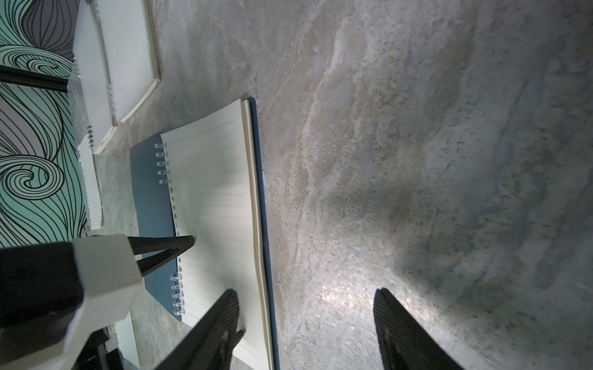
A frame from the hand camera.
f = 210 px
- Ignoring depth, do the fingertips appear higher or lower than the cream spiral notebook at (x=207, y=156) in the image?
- lower
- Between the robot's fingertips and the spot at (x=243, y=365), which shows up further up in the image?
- the robot's fingertips
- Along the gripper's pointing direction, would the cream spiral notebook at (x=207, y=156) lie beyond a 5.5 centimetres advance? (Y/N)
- Y
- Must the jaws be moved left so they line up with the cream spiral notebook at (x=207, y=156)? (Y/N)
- Y
